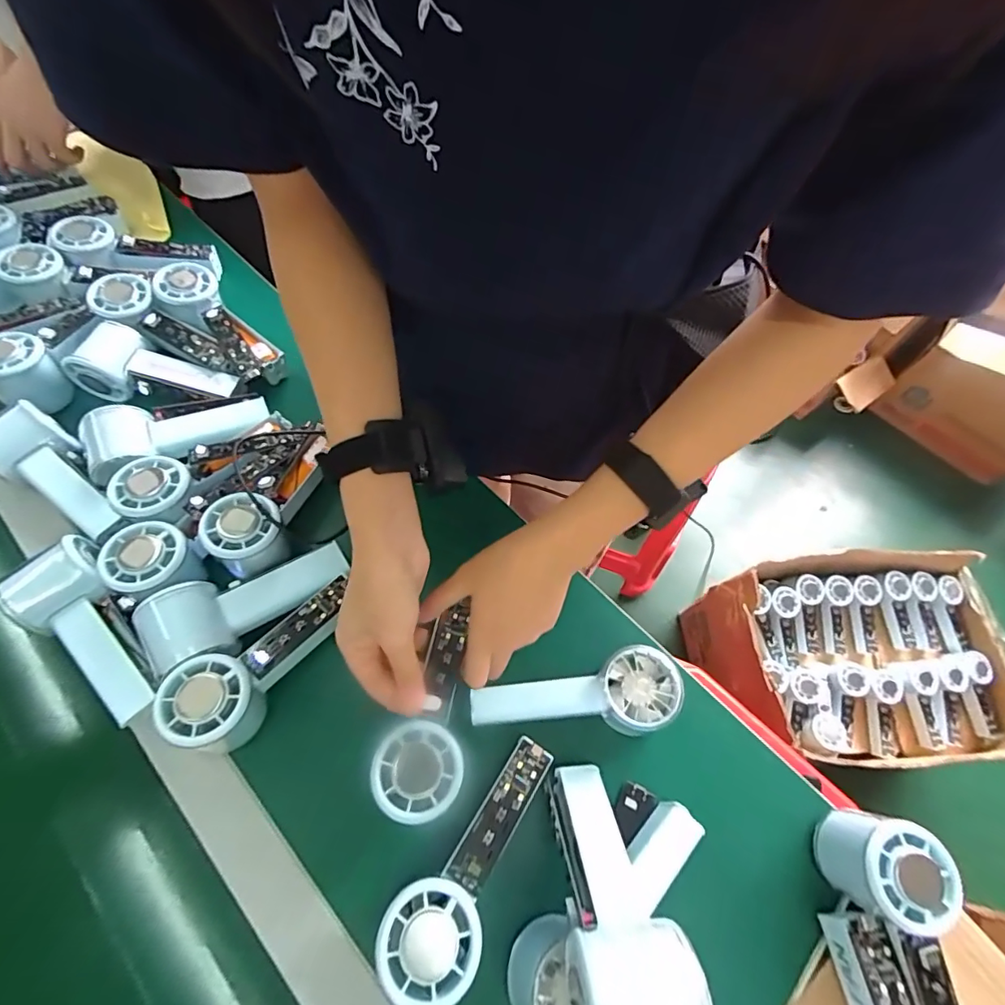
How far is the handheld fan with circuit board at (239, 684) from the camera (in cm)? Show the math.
Edge pixels: (154, 724), (336, 624)
Real size ≈ 15.9 cm
Size in pixels = √((336 − 154)² + (724 − 624)²) = 208 px
Focal length ≈ 490 px
Depth = focal length × real size / size in pixels = 490 × 15.9 / 208 = 37.5 cm
